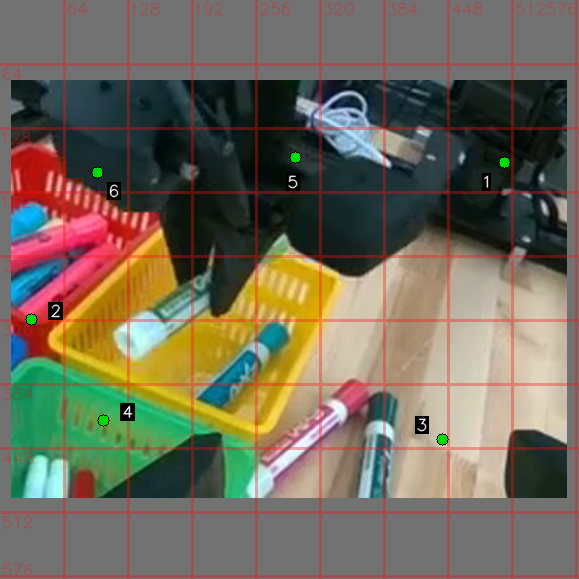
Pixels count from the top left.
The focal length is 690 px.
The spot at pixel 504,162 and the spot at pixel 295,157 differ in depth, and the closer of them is the spot at pixel 295,157.
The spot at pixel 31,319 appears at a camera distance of 0.334 m.
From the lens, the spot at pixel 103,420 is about 0.315 m away.
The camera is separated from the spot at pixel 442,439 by 0.422 m.
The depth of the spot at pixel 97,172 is 0.256 m.
